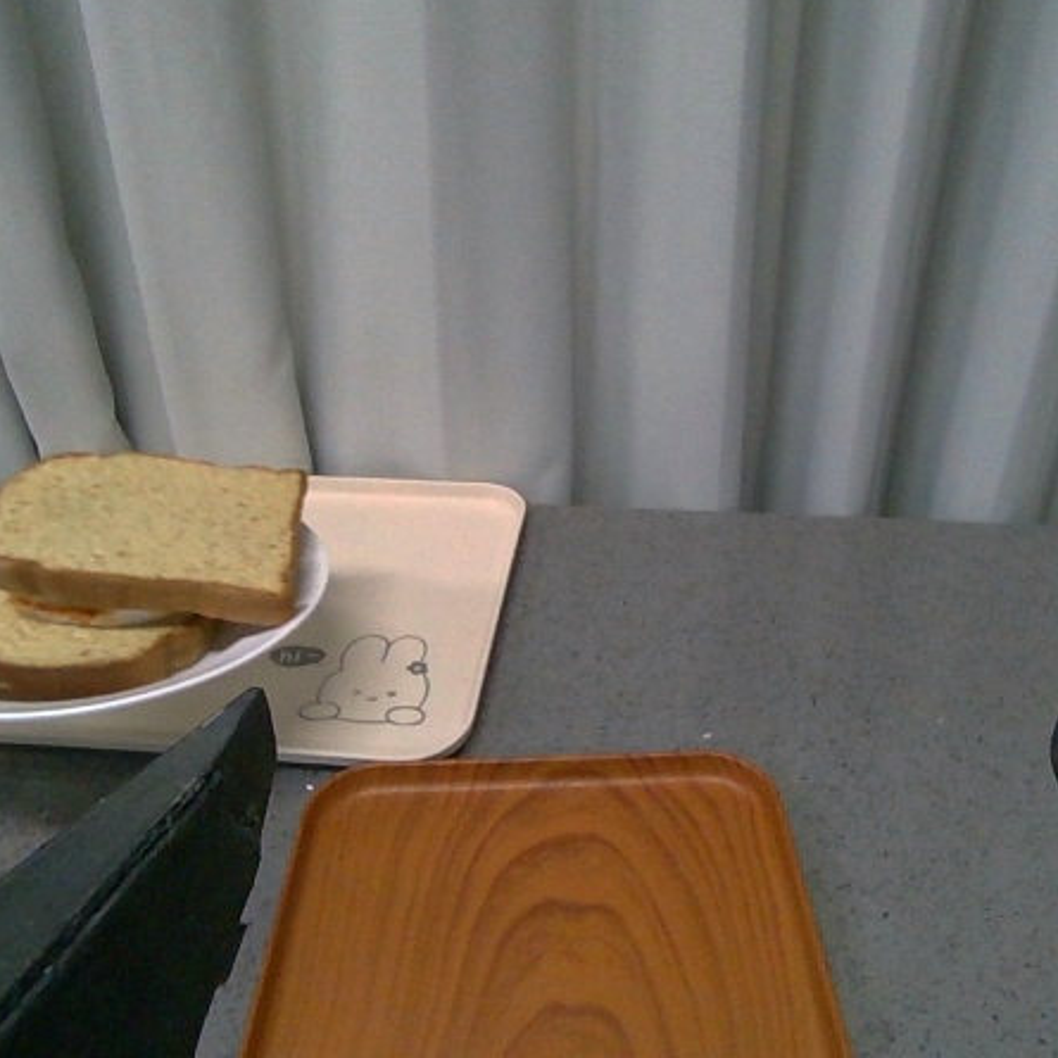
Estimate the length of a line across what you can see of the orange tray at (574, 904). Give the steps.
True size: about 22.1 cm
Edges: (281, 905), (809, 905)
Size in the image = 809 - 281 = 528 px
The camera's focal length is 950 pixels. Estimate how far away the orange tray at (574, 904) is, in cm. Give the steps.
Depth = focal length * true size / size in the image = 950 * 22.1 / 528 = 39.8 cm
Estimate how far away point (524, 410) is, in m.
0.659
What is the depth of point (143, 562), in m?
0.433
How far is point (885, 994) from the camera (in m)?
0.366
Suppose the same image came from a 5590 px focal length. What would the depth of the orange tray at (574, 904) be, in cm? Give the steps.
Depth = focal length * true size / size in the image = 5590 * 22.1 / 528 = 234.0 cm
